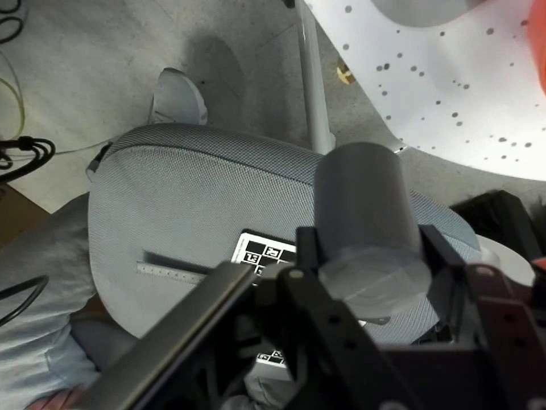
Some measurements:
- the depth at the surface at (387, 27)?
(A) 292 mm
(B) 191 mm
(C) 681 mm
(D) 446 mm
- (B)
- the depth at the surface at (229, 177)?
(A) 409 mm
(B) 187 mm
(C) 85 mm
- (A)
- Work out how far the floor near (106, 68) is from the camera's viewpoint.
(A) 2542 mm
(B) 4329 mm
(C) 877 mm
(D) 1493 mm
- (C)
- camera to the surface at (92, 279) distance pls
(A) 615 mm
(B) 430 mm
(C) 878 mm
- (A)
